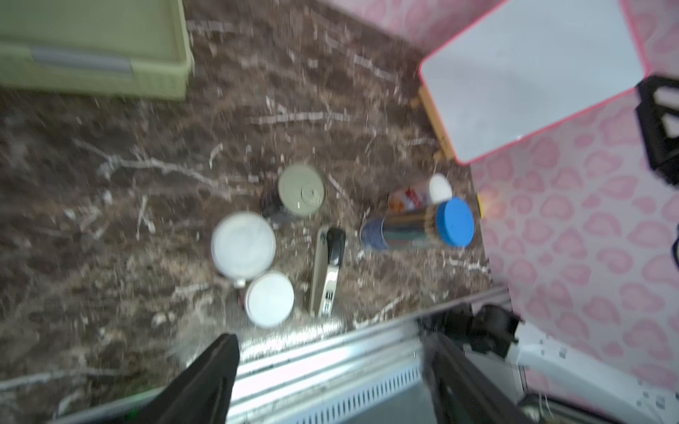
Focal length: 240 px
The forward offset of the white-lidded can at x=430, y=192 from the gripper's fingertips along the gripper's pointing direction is 35.3cm.
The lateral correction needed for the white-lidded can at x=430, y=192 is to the right.
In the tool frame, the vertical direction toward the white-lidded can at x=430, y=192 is down.
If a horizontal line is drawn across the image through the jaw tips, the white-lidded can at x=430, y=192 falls above it.
